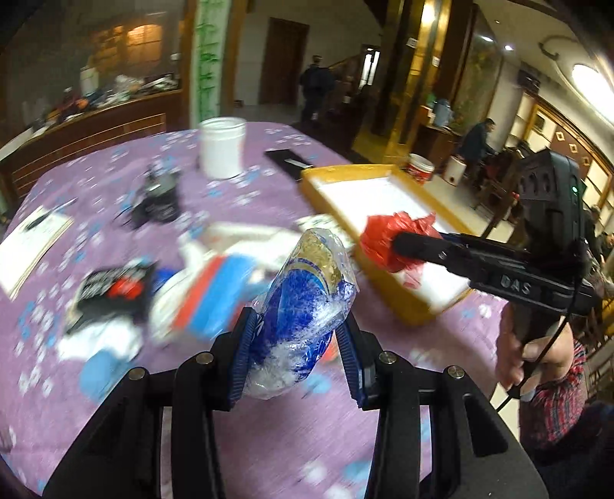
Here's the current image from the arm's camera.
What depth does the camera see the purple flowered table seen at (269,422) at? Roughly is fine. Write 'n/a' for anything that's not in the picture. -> 16 cm
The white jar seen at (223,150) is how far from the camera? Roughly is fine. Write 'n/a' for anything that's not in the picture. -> 38 cm
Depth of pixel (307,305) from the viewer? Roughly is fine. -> 10 cm
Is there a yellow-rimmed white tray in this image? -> yes
